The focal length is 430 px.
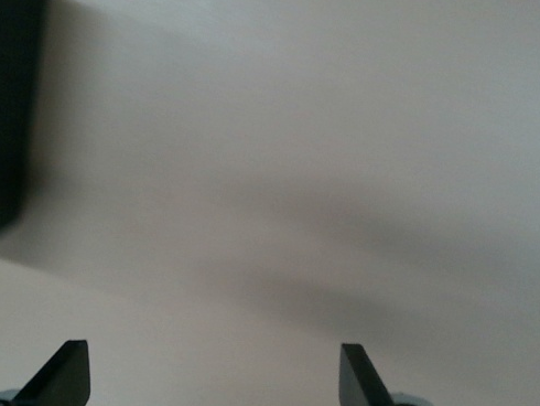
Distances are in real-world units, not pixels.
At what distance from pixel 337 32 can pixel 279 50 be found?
0.158 feet

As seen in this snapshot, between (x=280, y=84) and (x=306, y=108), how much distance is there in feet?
0.10

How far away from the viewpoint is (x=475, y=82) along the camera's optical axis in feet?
1.14

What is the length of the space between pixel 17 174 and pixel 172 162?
0.454 ft

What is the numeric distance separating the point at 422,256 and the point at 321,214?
9.6 centimetres

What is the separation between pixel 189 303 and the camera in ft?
1.30

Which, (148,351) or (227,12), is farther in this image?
(148,351)

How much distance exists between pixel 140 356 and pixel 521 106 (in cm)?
40.3

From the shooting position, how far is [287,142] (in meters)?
0.36

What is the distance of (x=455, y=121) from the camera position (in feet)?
1.16

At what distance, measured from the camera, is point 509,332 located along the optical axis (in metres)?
0.39

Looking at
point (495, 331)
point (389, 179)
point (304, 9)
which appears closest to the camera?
point (304, 9)

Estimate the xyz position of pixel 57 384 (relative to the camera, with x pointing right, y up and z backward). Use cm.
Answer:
(-6.2, -5.3, -12.2)

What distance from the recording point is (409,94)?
1.149 feet

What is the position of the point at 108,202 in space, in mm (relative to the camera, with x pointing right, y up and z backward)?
(-146, 1, -378)

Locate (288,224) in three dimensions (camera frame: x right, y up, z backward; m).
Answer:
(0.016, -0.019, -0.376)

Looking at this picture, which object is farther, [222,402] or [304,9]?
[222,402]

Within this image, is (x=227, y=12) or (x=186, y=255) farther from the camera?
(x=186, y=255)

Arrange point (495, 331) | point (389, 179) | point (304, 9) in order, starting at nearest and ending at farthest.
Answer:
point (304, 9) < point (389, 179) < point (495, 331)

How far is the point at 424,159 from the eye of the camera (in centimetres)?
36.1

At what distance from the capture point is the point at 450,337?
39.3 cm

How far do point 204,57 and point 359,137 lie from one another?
14.5 centimetres

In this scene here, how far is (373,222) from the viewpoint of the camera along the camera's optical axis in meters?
0.37
